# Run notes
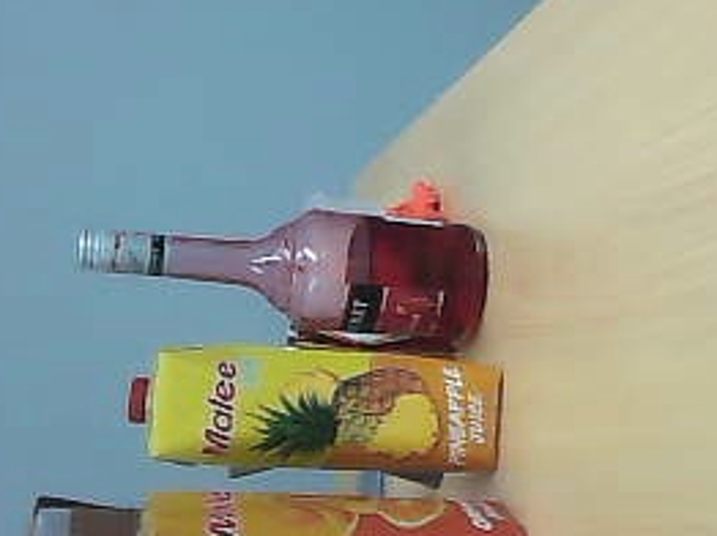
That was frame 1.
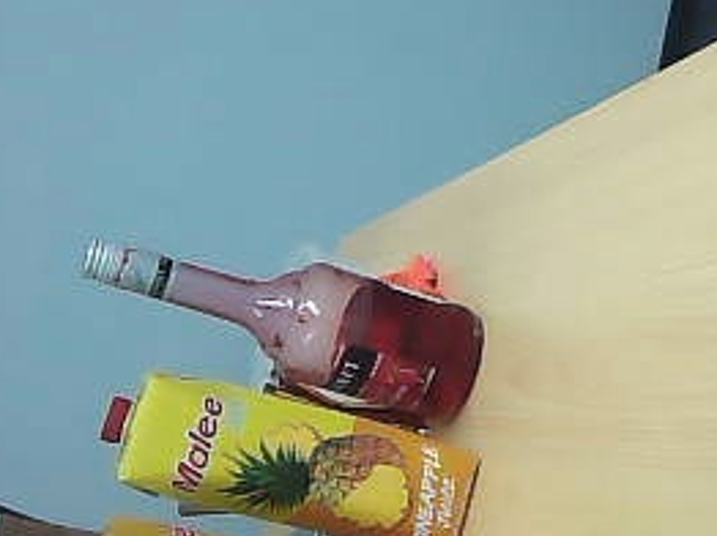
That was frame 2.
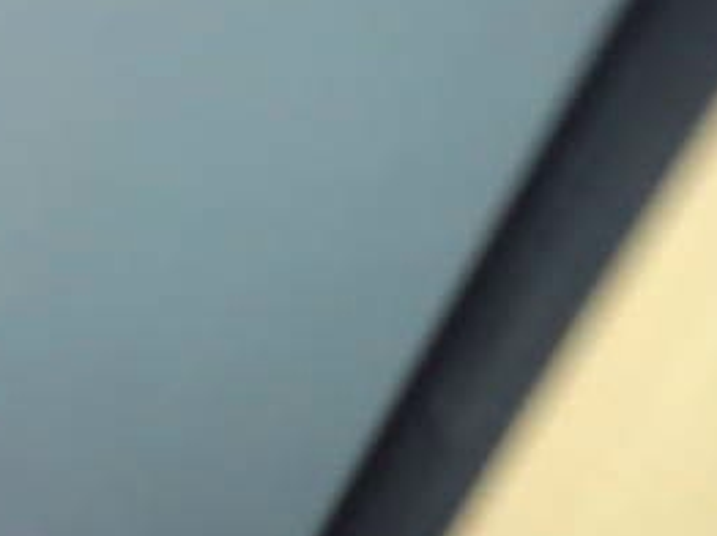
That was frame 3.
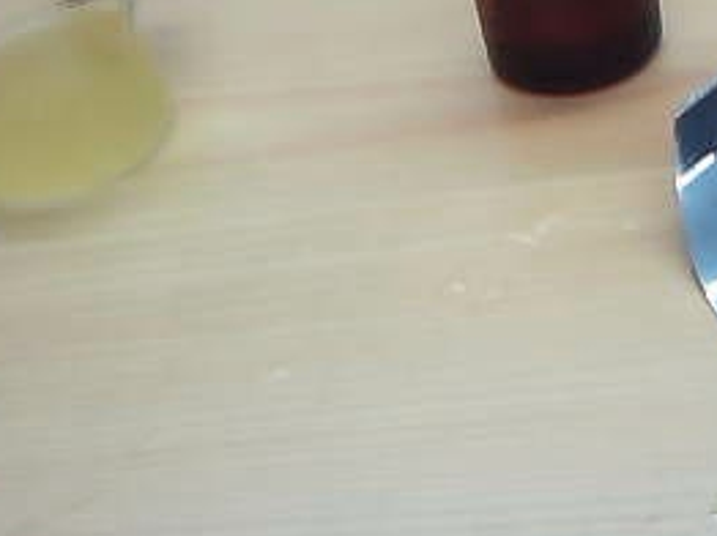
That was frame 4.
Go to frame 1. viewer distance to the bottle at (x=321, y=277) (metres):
0.89
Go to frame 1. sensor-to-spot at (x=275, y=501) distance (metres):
0.77
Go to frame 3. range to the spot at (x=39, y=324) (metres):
1.59
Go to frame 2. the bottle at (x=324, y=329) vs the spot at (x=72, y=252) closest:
bottle at (x=324, y=329)
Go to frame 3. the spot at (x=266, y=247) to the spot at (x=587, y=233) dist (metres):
0.47
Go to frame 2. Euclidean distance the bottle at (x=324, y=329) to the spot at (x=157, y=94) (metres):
0.95
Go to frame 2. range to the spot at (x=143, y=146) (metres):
1.74
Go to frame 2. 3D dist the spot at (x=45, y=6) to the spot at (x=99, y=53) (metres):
0.09
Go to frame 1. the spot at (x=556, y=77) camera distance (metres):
0.80
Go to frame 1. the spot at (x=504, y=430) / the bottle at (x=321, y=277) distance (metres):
0.17
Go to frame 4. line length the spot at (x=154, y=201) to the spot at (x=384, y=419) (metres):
0.11
